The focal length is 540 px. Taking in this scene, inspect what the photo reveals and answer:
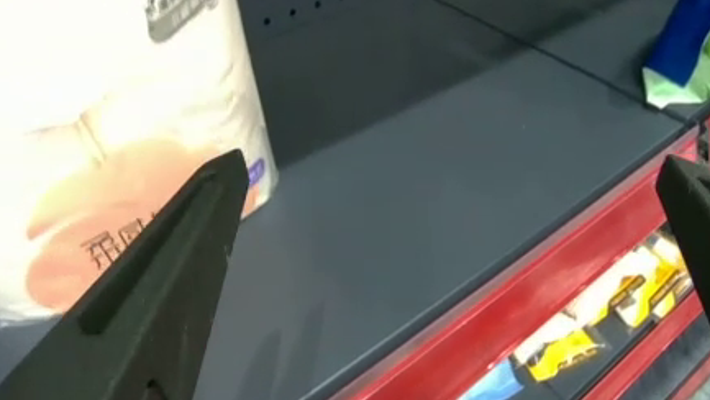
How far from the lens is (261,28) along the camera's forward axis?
1.506 feet

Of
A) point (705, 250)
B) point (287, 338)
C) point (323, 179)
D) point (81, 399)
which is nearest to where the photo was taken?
point (81, 399)

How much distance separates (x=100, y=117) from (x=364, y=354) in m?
0.148

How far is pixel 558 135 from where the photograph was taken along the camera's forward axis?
33.8cm

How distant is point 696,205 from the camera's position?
0.340ft

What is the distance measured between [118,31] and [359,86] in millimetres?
211

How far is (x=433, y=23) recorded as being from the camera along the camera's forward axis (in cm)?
46.2

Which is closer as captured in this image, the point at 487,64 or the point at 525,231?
the point at 525,231

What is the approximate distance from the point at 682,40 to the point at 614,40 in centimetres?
9.1

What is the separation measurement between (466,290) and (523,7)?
318 mm

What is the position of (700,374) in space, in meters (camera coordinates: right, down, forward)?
(0.647, 0.327, 0.947)

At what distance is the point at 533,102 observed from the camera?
366 millimetres

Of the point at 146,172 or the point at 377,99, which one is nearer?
the point at 146,172

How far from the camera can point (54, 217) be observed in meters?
0.242

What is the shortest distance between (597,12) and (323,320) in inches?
14.61

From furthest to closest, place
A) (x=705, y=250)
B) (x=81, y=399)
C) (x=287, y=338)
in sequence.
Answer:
(x=287, y=338)
(x=705, y=250)
(x=81, y=399)

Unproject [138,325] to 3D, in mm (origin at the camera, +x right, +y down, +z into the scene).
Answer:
(-32, 18, 84)

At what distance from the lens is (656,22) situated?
0.429 m

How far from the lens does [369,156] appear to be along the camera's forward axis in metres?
0.342

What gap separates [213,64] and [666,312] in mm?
666

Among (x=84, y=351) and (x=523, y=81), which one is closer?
(x=84, y=351)

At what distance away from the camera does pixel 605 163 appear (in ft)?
1.032

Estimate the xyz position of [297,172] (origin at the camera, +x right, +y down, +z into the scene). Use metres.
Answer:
(-0.034, -0.017, 0.337)
